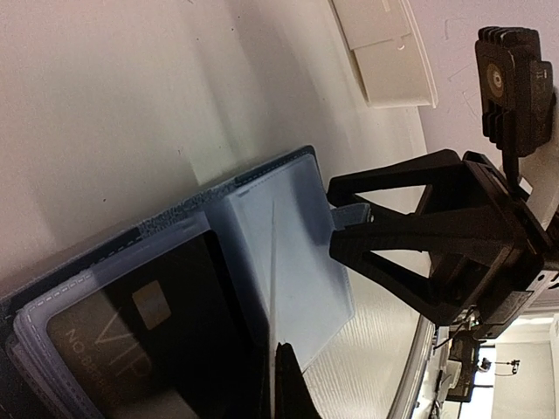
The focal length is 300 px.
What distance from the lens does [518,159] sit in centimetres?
11.2

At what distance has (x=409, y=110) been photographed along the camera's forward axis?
46.7 cm

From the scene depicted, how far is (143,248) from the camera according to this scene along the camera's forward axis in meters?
0.071

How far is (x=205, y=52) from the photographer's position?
106 mm

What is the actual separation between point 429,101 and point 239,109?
19.0 cm

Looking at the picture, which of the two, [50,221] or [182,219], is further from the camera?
[182,219]

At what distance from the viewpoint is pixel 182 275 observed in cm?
7.8

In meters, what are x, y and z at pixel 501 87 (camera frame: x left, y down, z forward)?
(-0.098, -0.050, 0.094)

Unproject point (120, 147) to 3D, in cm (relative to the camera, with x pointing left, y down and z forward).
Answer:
(4.4, -1.6, 7.8)

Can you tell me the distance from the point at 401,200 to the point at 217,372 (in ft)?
0.948

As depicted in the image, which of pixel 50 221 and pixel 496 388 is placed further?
pixel 496 388

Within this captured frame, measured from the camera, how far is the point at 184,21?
9.8 cm

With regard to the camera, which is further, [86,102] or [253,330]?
[253,330]

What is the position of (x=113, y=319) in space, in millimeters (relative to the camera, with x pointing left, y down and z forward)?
(38, 27, 61)

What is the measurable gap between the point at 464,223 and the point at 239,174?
0.322 feet

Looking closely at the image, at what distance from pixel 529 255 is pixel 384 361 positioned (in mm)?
214

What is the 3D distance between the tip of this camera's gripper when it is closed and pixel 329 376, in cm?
9.7

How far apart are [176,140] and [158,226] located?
0.032 metres

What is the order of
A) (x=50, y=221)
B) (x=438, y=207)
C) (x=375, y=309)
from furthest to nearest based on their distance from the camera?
(x=375, y=309) > (x=438, y=207) > (x=50, y=221)

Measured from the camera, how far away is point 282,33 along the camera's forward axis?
0.153 m

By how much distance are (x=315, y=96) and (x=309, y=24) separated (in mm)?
62

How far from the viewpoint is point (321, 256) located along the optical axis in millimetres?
142

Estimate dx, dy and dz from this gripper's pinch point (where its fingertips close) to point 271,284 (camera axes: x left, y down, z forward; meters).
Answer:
(0.000, -0.022, 0.018)

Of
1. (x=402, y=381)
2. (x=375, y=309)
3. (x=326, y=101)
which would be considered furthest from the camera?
(x=402, y=381)

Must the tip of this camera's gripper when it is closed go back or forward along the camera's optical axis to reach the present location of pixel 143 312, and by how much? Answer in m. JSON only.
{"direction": "back", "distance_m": 0.026}

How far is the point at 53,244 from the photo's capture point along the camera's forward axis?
0.060 meters

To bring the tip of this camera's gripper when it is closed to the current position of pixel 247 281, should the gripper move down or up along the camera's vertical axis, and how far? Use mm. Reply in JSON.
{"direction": "up", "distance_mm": 26}
